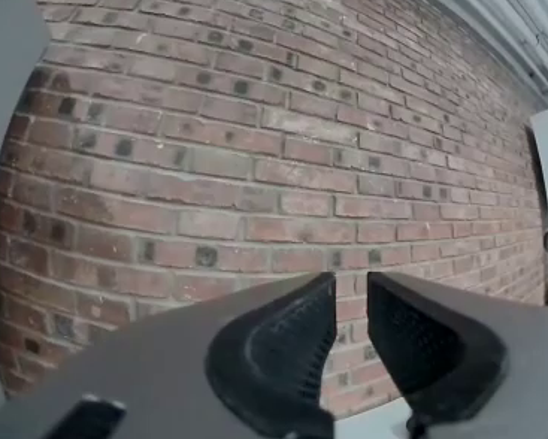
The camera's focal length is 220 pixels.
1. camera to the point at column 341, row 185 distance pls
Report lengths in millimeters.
496
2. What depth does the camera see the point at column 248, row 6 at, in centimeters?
44.8
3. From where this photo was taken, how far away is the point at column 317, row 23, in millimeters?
488
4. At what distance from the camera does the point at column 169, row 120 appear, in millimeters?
426
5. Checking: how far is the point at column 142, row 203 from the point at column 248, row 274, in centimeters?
23.2
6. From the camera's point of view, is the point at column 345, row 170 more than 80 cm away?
no
